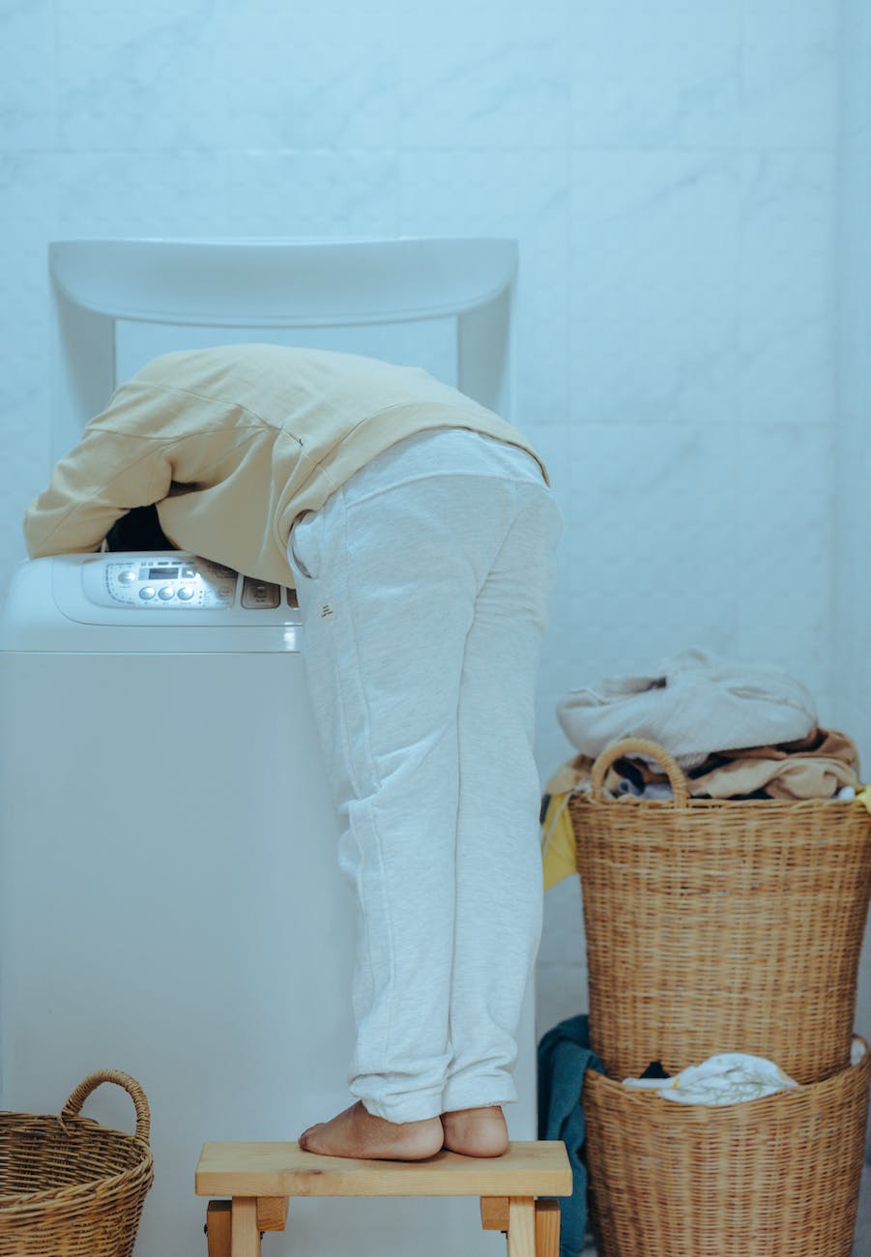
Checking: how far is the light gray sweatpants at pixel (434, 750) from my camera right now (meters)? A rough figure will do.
2.15 m.
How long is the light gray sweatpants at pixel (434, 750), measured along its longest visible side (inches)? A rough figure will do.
27 in.
